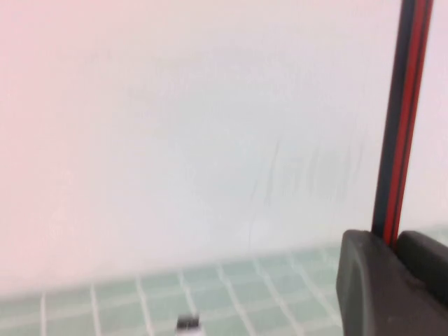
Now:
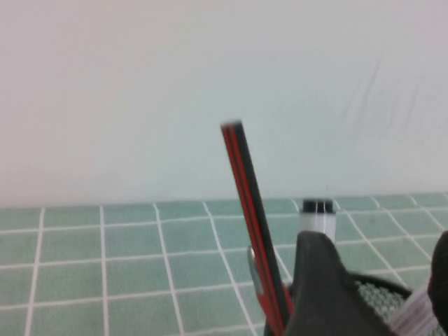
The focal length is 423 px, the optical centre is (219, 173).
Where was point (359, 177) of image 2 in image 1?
[271, 241]
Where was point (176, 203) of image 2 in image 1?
[107, 285]
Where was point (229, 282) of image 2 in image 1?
out of view
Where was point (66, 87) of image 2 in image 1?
out of view
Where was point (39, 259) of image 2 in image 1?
out of view
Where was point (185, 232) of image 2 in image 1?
[113, 315]
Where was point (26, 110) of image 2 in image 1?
out of view
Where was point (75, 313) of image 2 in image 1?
out of view
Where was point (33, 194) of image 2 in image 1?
out of view
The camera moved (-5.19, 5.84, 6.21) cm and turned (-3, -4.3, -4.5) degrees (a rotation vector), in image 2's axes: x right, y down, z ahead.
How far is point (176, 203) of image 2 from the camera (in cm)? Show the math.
In image 1: (107, 285)
Lens distortion: small
Without the rotation = (107, 285) rotated by (3, 4.3, 4.5) degrees = (134, 252)
Disparity in y = 252 - 203 = 49 px
Pixels from centre = 252 - 173 = 79 px
Depth = (focal length * move down - pixels from centre * move ahead) / disparity = (423 * 5.84 - 79 * 6.21) / 49 = (2470.32 - 490.59) / 49 = 1979.73 / 49 = 40.4 cm
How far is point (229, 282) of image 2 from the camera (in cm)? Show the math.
In image 1: out of view, so can't triangulate
Depth ≈ 32.4 cm
